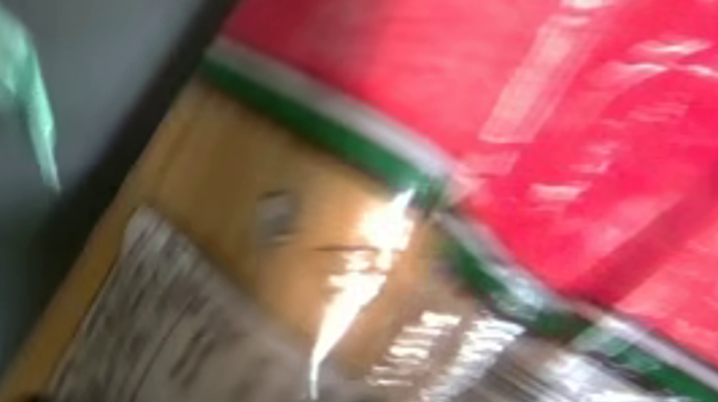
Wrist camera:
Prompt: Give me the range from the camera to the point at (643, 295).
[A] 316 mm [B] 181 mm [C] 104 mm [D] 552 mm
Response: [C] 104 mm

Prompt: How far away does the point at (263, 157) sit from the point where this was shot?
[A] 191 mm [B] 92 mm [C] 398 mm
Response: [B] 92 mm

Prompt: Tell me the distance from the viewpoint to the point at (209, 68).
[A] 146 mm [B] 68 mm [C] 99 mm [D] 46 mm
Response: [C] 99 mm

